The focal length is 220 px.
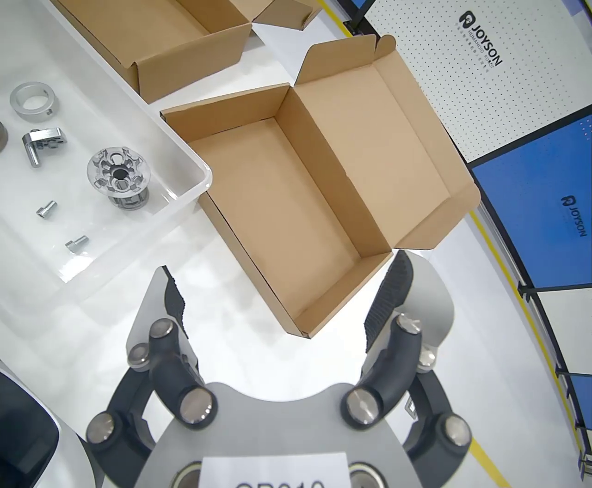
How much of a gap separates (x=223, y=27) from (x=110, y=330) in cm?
48.2

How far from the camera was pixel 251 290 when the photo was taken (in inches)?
12.16

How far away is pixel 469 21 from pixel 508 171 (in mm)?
1124

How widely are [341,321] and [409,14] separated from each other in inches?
67.36

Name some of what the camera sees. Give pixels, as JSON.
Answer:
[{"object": "small bolt", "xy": [46, 209]}]

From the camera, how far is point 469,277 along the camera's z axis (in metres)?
1.382

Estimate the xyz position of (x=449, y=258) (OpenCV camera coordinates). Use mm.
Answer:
(953, 111, 1325)

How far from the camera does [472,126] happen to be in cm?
155.9

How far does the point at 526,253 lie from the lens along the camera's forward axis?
1.704m

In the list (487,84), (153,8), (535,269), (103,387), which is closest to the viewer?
(103,387)

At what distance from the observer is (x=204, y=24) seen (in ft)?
1.190

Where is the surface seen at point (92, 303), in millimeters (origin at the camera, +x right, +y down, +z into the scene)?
(-218, 68, 232)

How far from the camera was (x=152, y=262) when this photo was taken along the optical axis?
26.7 centimetres

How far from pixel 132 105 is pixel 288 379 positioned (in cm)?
37.5

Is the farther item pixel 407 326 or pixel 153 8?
pixel 153 8

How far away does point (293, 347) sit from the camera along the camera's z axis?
0.315 m

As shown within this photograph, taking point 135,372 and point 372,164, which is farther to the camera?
point 372,164

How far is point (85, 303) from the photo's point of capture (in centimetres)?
22.9
